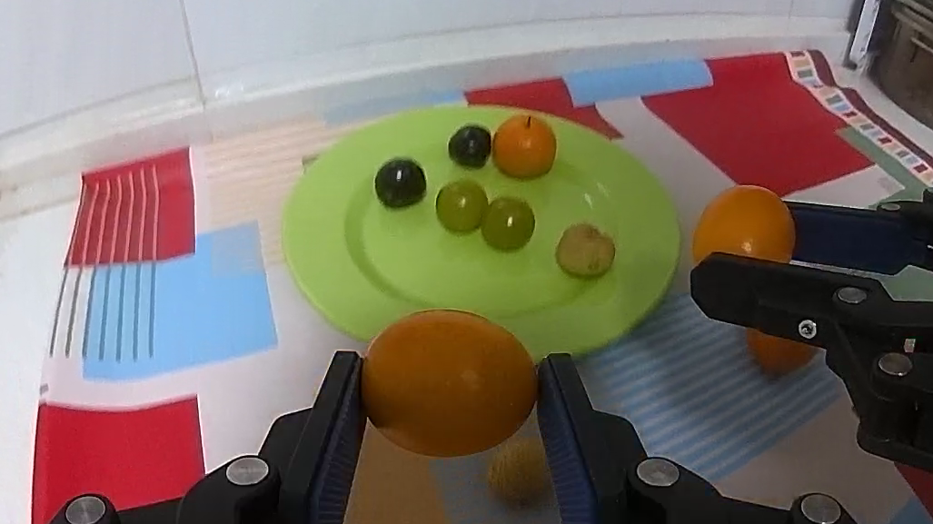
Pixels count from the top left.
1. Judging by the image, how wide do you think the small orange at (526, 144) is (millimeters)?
Something like 39 millimeters.
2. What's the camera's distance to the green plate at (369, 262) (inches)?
11.5 inches.
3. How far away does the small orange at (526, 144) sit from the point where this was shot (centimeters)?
The camera is 33.3 centimeters from the small orange at (526, 144).
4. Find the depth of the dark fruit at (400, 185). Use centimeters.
Looks like 31.6 centimeters.
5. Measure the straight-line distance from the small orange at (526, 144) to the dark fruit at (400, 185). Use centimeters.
It's about 8.1 centimeters.
